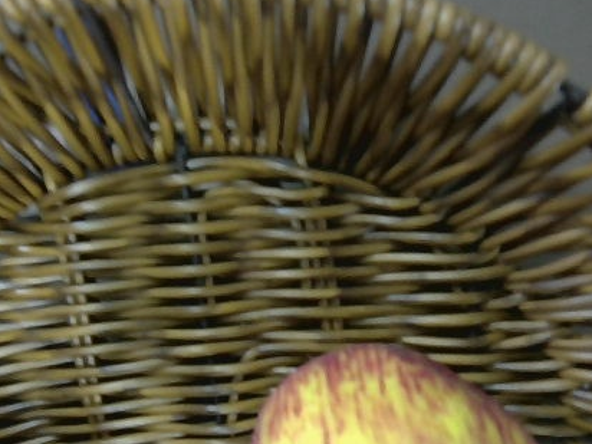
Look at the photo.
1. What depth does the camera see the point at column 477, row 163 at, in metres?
0.148 m
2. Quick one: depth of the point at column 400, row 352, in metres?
0.145 m
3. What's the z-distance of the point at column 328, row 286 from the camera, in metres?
0.173 m
